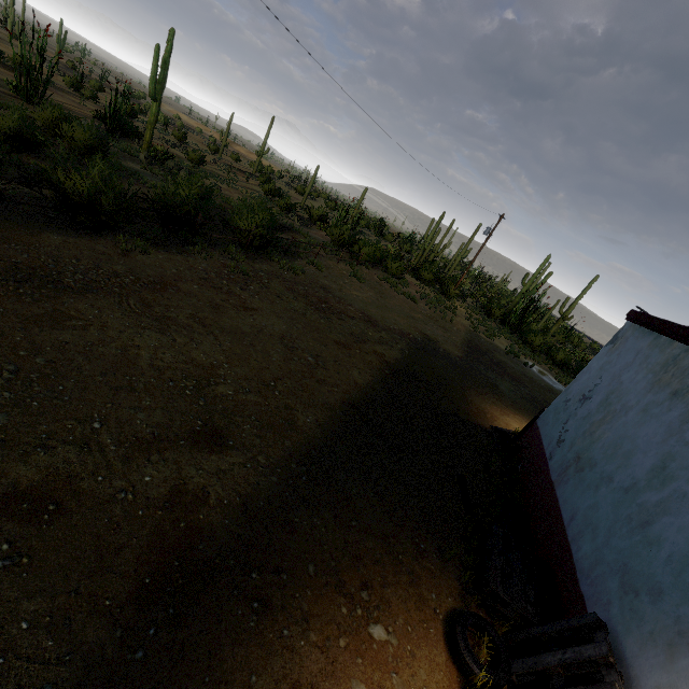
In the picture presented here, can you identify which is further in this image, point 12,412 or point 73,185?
point 73,185

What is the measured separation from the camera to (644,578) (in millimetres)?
3707

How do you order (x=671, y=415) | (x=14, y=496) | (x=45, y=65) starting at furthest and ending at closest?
(x=45, y=65)
(x=671, y=415)
(x=14, y=496)

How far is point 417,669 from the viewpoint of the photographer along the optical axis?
11.5 ft

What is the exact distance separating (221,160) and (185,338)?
5894 cm

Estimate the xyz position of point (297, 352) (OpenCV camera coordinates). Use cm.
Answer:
(-107, 19, 790)

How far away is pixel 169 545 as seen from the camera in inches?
133

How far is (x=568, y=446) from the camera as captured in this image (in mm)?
6824

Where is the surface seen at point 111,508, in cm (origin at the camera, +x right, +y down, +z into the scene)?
(-231, 163, 341)

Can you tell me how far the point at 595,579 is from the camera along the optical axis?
4.26 metres

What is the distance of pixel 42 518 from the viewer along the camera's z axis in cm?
308

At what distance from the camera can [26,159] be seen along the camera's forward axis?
11812 millimetres

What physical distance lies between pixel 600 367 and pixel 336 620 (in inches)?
297

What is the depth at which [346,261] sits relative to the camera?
72.9 ft

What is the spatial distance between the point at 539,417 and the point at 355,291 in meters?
9.95

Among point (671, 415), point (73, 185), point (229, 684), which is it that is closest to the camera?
point (229, 684)

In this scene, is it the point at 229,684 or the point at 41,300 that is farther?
the point at 41,300

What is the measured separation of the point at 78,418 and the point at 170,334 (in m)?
2.46

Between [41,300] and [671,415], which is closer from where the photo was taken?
[671,415]

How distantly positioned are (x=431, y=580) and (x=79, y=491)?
13.7 ft

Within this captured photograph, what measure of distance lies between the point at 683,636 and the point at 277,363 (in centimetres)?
640

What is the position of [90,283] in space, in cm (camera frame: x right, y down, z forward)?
(-490, -118, 666)

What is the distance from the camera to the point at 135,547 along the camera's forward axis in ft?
10.6
